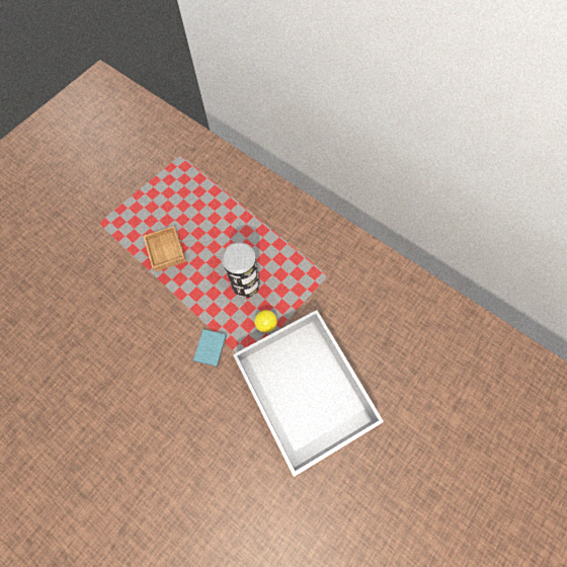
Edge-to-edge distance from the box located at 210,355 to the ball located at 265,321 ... 5.5 centimeters
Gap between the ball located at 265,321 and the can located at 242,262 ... 3.8 centimeters
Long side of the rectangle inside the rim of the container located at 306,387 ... 19.3 centimeters
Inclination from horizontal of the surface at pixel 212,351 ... 0°
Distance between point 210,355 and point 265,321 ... 11.4 centimeters
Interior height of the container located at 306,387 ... 5.4 centimeters
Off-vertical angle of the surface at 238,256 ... 90°
